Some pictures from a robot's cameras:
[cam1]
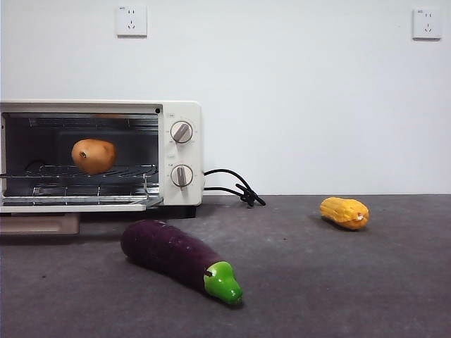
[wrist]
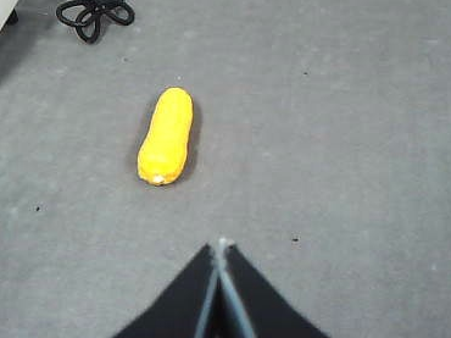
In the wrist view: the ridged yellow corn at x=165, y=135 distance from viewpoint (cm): 53.9
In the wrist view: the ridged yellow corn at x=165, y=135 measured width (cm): 4.4
